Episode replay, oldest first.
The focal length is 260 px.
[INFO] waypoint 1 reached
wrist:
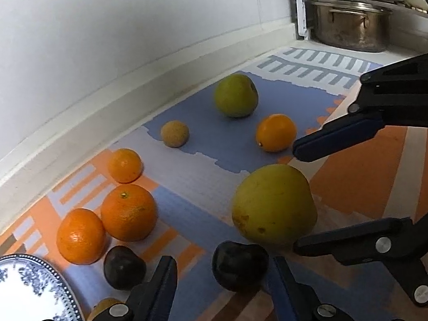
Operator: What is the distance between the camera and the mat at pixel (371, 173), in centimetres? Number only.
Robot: 18.3
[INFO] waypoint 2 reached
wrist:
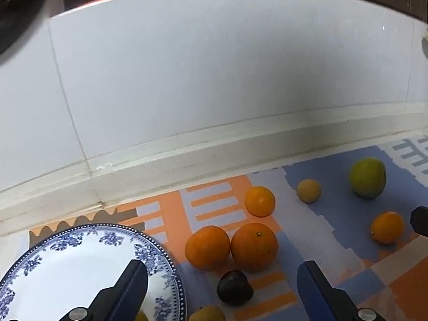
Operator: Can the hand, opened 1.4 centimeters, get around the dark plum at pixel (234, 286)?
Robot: no
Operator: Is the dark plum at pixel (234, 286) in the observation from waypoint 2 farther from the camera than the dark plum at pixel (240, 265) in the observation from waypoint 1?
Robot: yes
